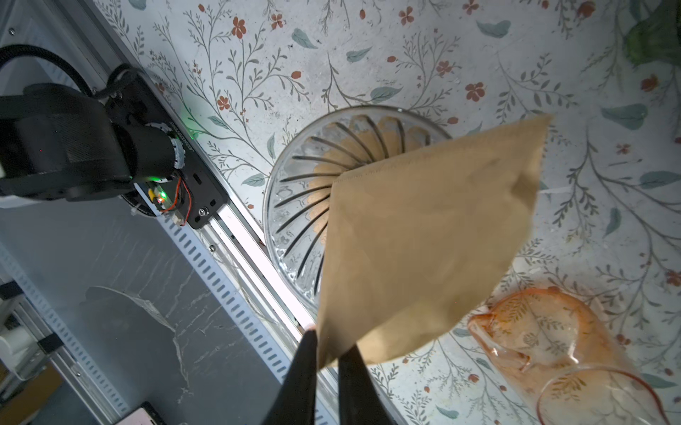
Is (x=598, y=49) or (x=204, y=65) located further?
(x=204, y=65)

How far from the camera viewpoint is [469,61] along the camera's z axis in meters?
0.22

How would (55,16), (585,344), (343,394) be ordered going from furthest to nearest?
(55,16) → (585,344) → (343,394)

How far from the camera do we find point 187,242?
0.34m

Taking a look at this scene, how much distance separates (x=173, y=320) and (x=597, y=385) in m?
0.52

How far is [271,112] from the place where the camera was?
0.28m

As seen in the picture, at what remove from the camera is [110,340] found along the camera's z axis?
1.411ft

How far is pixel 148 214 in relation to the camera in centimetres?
34.9

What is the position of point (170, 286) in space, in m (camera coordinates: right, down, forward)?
(-0.244, 0.114, 0.367)

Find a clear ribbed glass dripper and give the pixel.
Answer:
(302, 205)

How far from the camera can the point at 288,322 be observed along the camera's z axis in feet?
1.09

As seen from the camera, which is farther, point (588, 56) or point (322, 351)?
point (588, 56)

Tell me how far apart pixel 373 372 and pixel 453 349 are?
0.11m

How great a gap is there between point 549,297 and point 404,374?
0.601 feet

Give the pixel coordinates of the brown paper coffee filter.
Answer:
(423, 239)

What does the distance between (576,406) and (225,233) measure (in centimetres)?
41.9

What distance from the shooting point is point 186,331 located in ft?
1.24

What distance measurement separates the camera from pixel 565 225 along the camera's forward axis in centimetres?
23.1

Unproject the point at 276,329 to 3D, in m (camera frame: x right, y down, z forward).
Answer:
(-0.075, 0.163, 0.339)
